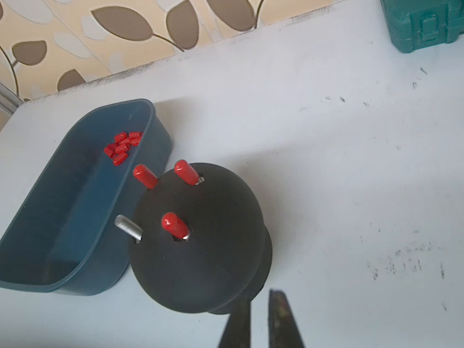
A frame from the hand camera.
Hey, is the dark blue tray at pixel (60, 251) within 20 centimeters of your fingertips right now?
no
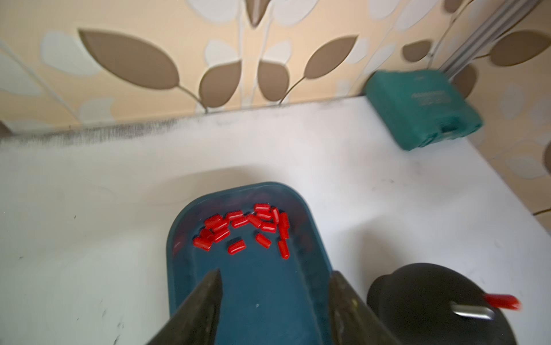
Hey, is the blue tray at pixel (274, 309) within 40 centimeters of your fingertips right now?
yes
